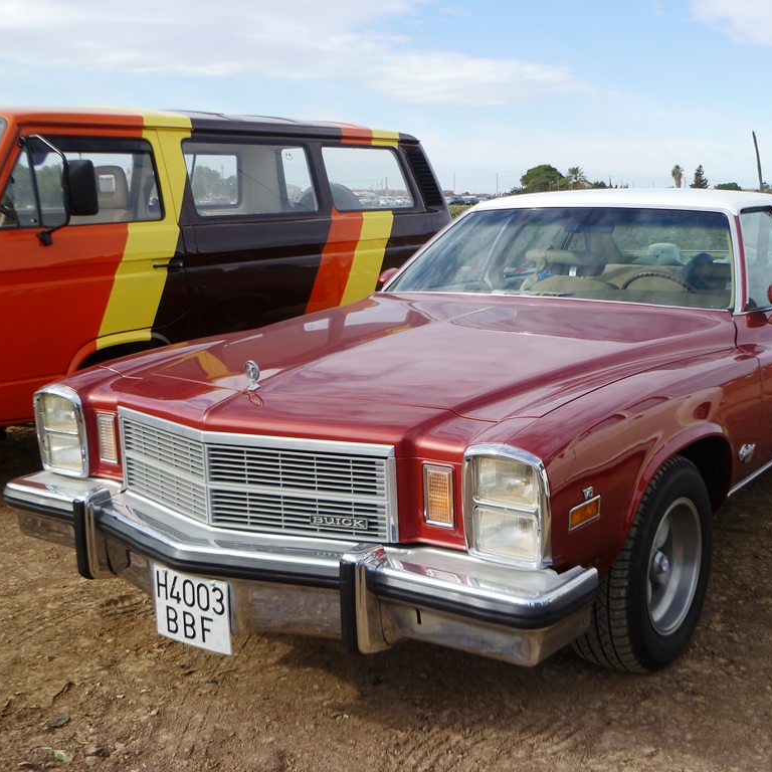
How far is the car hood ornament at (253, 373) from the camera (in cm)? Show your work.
Edge pixels: (249, 360), (255, 390)
Real size ≈ 8.0 cm
Apparent size = √((255 − 249)² + (390 − 360)²) = 31 px
Focal length ≈ 1010 px
Depth = focal length × real size ÷ apparent size = 1010 × 8.0 ÷ 31 = 260.6 cm
